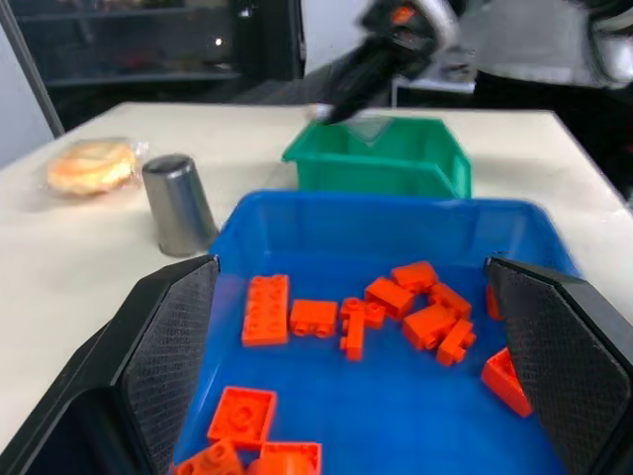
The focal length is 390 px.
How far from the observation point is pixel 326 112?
0.361 meters

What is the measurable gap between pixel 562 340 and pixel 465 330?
0.192 metres

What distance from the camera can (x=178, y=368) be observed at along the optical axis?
73 millimetres

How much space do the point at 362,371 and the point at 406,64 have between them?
9.37 inches

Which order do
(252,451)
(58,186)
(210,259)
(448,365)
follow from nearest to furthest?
1. (210,259)
2. (252,451)
3. (448,365)
4. (58,186)

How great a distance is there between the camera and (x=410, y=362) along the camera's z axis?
24.8cm

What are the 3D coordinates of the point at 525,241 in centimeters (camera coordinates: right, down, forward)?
(15.9, 0.2, 29.3)

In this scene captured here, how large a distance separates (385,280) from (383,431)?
11.0cm

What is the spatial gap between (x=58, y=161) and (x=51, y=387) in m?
0.501

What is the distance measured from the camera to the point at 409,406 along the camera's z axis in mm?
224

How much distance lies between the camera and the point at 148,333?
6.3 cm

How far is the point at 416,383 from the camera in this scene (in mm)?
235

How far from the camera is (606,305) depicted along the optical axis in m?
0.068

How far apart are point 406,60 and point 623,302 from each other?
24.7 centimetres

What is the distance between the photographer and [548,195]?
1.454 ft

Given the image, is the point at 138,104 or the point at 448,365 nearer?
the point at 448,365

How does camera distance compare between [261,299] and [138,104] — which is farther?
[138,104]

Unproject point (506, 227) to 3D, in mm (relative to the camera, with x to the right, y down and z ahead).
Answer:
(151, -10, 306)

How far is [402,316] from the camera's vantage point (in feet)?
0.903

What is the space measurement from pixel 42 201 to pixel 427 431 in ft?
1.642

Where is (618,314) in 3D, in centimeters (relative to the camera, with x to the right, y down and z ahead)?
(5.3, 1.3, 6.7)

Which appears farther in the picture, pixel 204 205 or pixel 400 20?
pixel 204 205

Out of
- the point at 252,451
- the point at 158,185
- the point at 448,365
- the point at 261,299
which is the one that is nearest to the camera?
the point at 252,451
